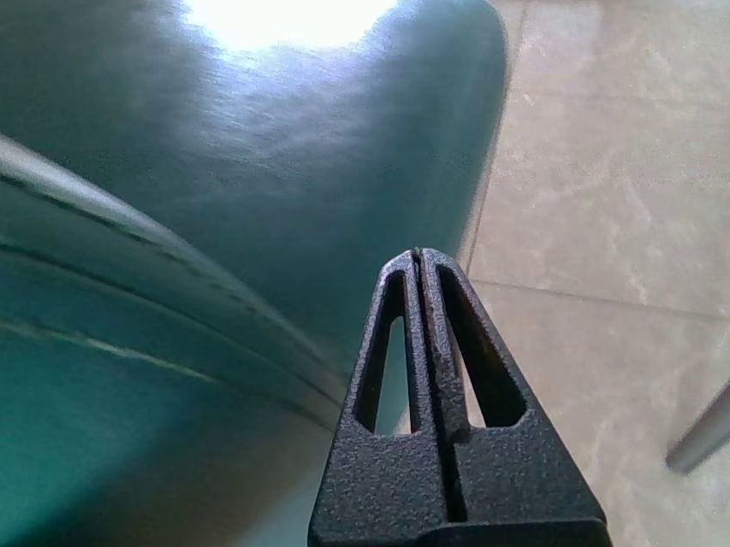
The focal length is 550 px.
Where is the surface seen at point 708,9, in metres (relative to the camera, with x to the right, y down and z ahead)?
(0.957, -0.735, 1.505)

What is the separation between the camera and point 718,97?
1.26m

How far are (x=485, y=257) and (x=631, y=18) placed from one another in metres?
0.99

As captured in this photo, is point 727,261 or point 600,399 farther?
point 727,261

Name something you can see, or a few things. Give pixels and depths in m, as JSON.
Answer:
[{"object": "floor tiles", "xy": [645, 179], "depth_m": 1.107}]

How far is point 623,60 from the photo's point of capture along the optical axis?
4.561 feet

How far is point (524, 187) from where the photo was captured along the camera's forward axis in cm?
112.5

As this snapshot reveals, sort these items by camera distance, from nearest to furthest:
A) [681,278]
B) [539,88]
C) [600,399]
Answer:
1. [600,399]
2. [681,278]
3. [539,88]

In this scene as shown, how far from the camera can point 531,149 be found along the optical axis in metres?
1.20

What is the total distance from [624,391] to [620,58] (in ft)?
3.17

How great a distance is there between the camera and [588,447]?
76.4cm

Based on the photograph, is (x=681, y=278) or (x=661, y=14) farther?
(x=661, y=14)

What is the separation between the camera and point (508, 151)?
1200mm

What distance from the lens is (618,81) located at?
1.33 meters

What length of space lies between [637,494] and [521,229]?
508mm

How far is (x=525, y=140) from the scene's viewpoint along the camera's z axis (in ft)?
4.00

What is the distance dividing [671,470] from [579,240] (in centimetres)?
43.8

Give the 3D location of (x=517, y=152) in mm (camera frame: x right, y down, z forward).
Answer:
(335, -264, 1195)
